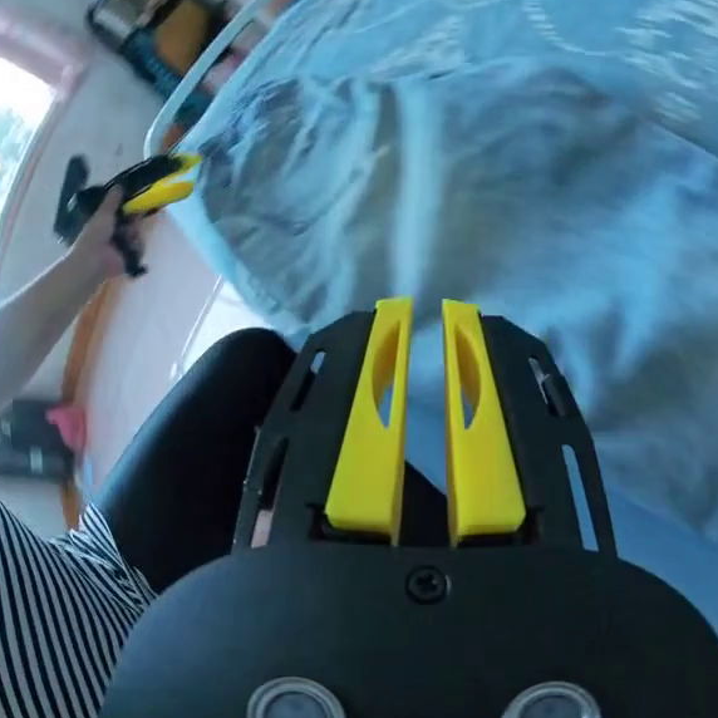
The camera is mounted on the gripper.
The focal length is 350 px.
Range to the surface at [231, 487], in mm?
359 mm
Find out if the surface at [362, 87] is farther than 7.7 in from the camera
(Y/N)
Y
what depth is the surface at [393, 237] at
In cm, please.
29.8 cm
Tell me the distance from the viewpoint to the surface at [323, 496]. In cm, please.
6.8 cm
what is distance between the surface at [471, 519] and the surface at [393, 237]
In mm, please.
274 mm
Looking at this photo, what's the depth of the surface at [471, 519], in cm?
6.1 cm
